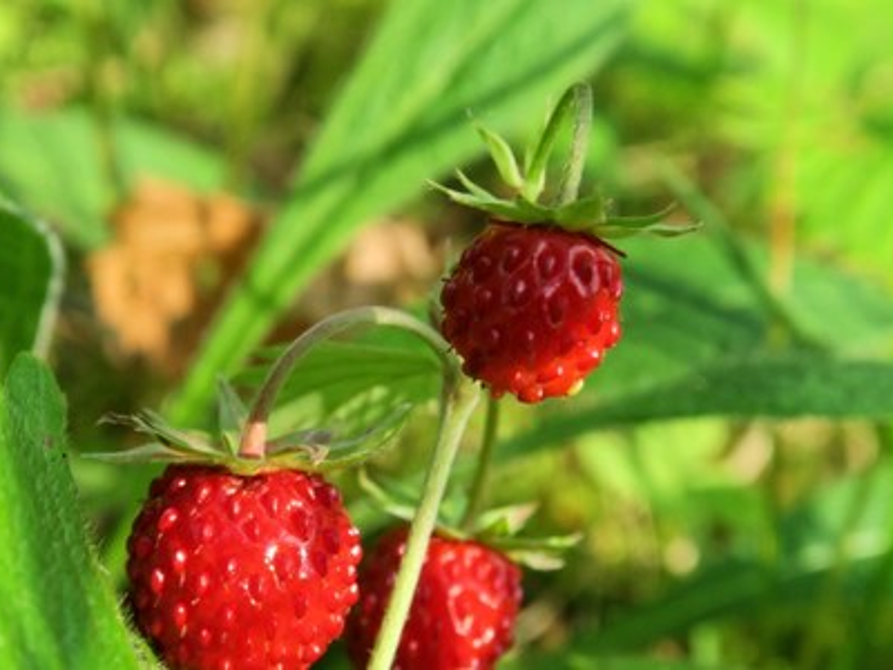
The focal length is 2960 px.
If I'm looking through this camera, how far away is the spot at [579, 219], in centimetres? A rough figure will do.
18
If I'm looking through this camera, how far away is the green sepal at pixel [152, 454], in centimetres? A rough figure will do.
18
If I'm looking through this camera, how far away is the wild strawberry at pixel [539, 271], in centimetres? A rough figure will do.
18
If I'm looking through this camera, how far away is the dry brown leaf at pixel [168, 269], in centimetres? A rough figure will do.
33
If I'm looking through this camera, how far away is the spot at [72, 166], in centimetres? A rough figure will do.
34
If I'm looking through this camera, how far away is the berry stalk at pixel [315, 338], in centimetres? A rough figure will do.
18
